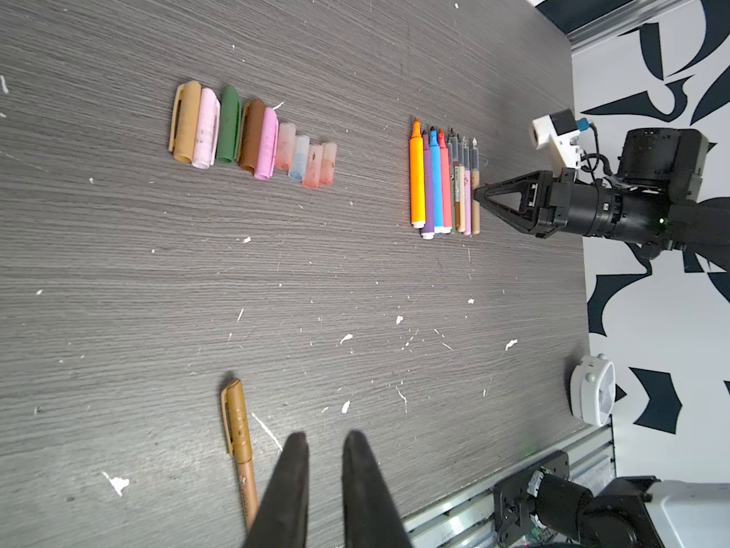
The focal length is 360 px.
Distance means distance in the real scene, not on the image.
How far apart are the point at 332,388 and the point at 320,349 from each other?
38 mm

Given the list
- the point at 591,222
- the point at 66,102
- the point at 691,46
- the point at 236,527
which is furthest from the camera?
the point at 691,46

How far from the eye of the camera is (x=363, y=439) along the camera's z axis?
0.090m

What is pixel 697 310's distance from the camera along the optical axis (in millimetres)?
700

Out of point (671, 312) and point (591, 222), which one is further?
point (671, 312)

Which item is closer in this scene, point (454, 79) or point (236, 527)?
point (236, 527)

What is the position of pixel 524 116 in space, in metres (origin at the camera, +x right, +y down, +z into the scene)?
(0.264, -0.250, 0.631)

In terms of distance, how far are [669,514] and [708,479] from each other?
36.2 centimetres

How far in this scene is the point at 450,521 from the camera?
45.8cm

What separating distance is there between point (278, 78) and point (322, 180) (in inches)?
3.77

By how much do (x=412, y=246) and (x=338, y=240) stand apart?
0.358ft

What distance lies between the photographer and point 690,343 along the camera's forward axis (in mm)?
707

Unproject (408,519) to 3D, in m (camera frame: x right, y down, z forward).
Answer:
(0.044, 0.243, 0.415)

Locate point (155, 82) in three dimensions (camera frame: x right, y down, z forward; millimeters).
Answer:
(-158, -135, 248)

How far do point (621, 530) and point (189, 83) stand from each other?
24.21 inches

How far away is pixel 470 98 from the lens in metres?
0.526

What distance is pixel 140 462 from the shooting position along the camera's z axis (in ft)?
0.791

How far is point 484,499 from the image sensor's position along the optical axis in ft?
1.650

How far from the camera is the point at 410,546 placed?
0.064m

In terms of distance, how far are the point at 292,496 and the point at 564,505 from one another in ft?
1.891

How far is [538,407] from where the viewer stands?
2.016 feet

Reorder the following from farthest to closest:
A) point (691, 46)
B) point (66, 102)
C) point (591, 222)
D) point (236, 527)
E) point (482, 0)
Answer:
point (691, 46) → point (482, 0) → point (591, 222) → point (236, 527) → point (66, 102)

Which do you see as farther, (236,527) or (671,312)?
(671,312)
